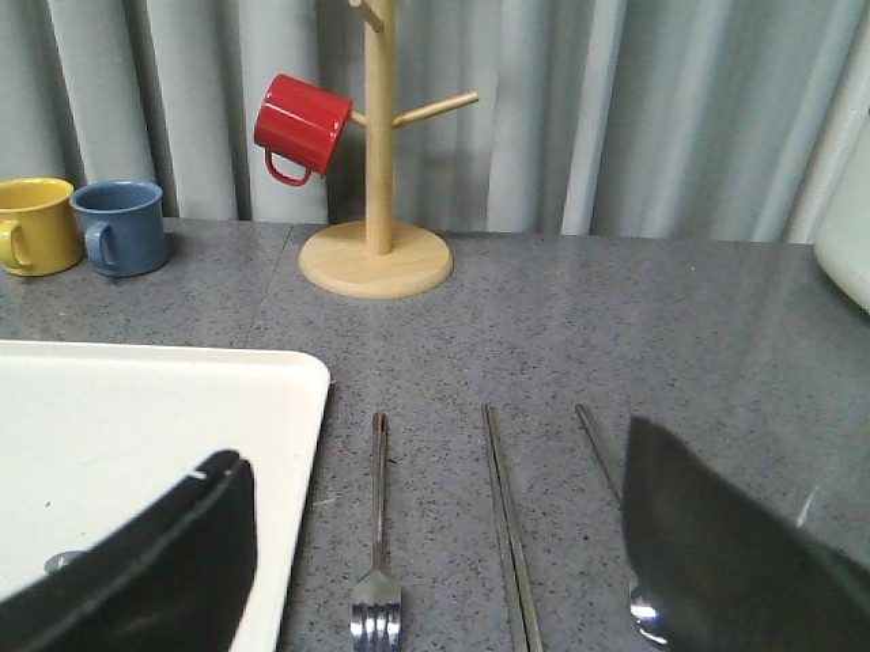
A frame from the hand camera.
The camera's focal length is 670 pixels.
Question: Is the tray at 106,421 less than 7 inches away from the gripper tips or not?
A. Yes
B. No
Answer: B

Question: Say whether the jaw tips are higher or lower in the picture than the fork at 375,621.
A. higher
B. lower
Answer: A

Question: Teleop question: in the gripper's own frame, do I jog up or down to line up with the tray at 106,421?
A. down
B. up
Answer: A

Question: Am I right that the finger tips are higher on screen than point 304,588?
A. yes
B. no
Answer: A

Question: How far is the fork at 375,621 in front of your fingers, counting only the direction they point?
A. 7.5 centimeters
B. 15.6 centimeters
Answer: B

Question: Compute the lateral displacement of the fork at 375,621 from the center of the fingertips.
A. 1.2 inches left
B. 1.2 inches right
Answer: A

